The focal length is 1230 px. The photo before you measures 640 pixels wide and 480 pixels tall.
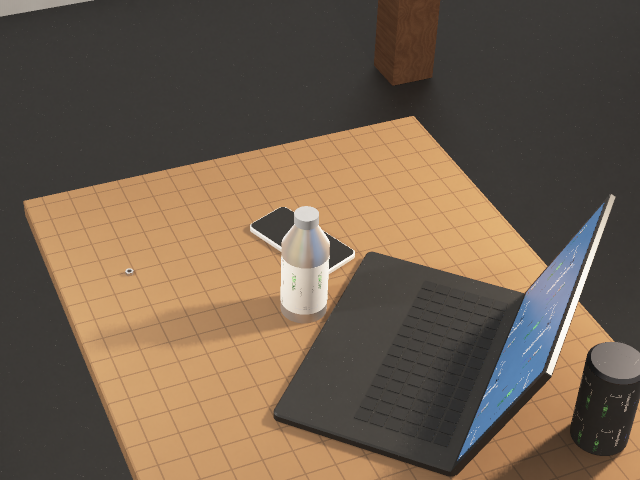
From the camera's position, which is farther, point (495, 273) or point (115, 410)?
point (495, 273)

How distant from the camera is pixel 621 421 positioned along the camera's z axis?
1351mm

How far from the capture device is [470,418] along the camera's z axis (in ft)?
4.632

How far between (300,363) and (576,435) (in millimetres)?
336

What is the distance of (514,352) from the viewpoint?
141.4 cm

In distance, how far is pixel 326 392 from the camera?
1.436 metres

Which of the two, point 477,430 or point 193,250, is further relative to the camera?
point 193,250

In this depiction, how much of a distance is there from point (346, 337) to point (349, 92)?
232.3 centimetres

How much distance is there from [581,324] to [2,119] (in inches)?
95.46

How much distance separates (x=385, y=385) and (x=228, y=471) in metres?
0.217

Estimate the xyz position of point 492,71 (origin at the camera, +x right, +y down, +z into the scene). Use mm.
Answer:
(544, -532, 3887)

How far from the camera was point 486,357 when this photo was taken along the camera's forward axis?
149.1cm

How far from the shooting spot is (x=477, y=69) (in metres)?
3.894

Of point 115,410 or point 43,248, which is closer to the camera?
point 115,410

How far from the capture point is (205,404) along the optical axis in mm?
1432

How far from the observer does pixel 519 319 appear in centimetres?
150.7

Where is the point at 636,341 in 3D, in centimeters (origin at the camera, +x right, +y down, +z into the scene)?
(75.4, 24.2, 293.3)

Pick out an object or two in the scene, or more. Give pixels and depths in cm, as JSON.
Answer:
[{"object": "can", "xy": [607, 399], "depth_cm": 133.0}]
